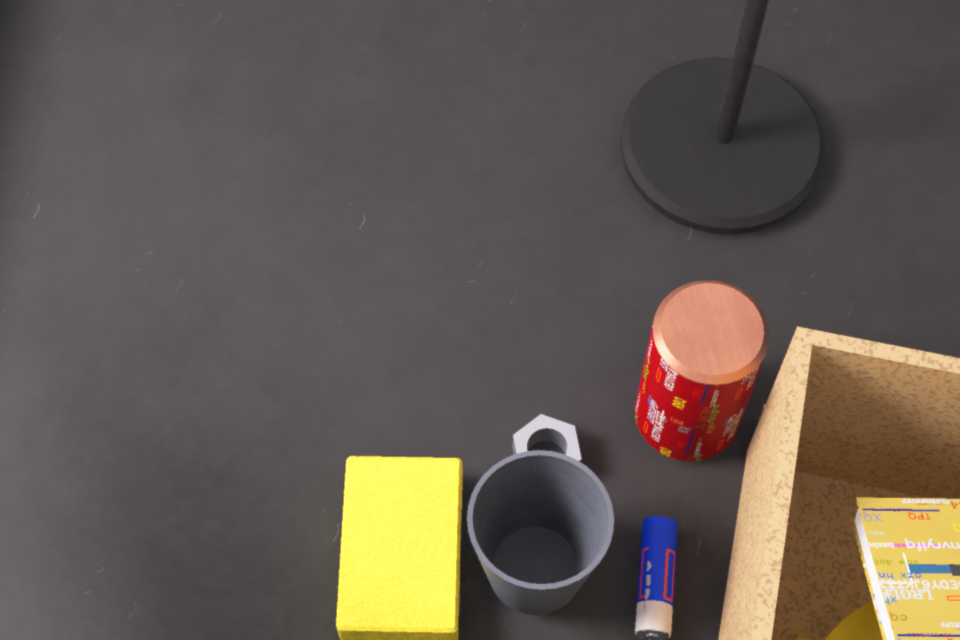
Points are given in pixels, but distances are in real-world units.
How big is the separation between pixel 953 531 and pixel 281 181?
19.90 inches

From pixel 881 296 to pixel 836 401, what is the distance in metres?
0.179

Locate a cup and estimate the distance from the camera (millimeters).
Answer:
[539,528], 951 millimeters

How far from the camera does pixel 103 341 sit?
1.013 metres

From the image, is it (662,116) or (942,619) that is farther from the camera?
(662,116)

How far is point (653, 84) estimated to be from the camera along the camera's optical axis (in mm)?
1085

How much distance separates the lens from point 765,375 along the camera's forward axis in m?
1.003

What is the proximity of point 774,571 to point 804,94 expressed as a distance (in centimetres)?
44.7

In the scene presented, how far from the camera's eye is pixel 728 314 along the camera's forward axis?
0.885m

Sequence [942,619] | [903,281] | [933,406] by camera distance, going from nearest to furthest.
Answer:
[942,619] → [933,406] → [903,281]

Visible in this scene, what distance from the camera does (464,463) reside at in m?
0.975

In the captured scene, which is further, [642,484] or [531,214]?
[531,214]

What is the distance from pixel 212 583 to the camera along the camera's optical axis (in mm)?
939

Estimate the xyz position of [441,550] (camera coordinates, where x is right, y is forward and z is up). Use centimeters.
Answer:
(-2.2, 91.4, -13.5)

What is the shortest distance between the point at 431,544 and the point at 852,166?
403 mm

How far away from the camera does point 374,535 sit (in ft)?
3.013

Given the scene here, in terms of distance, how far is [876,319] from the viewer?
3.352 feet

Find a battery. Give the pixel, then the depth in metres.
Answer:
(656, 578), 0.919 metres

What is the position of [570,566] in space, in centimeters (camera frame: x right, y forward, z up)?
(5.4, 94.0, -14.8)
